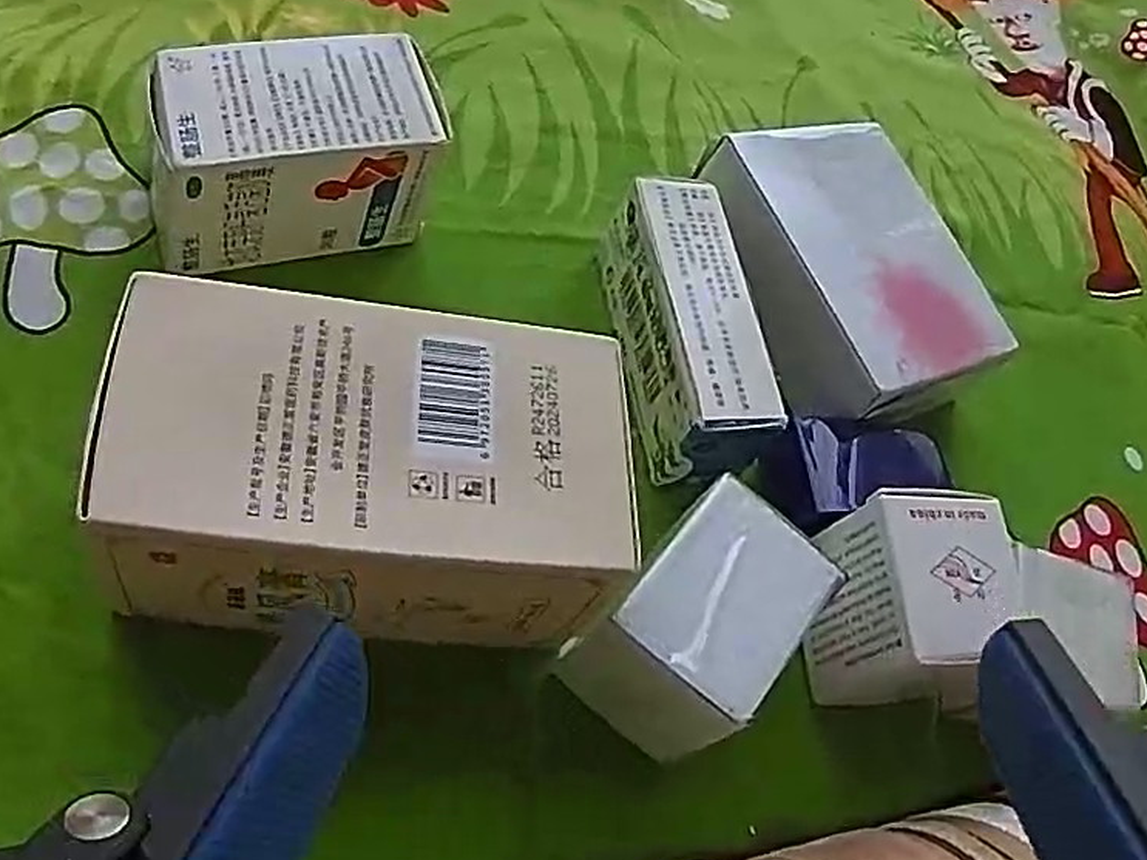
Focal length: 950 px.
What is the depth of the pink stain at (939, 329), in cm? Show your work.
True span ≈ 3.3 cm
Endpoints: (906, 265), (958, 366)
Span in the image = √((958 - 906)² + (366 - 265)²) = 114 px
Depth = focal length × true span / span in the image = 950 × 3.3 / 114 = 27.5 cm
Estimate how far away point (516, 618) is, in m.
0.177
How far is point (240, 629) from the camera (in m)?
0.175
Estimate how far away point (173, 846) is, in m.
0.067
